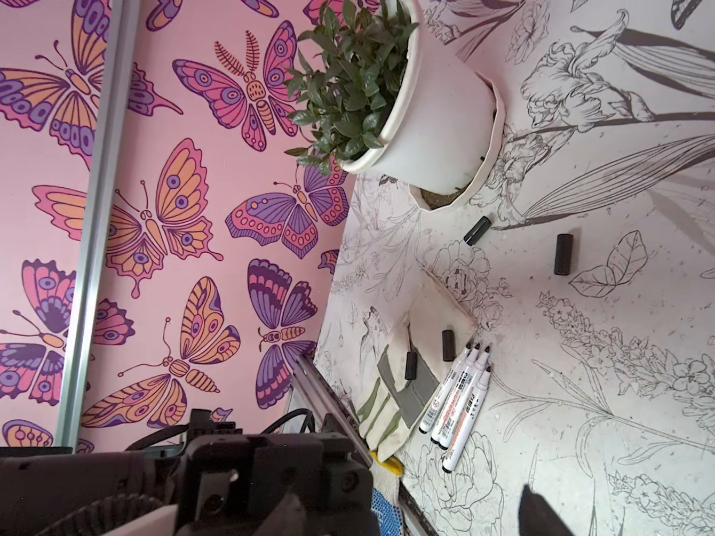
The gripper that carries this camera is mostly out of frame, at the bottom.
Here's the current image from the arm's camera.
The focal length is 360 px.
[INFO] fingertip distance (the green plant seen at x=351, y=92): 36 cm.
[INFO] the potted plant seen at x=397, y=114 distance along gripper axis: 31 cm.
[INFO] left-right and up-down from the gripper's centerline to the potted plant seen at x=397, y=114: Left 1 cm; up 9 cm.
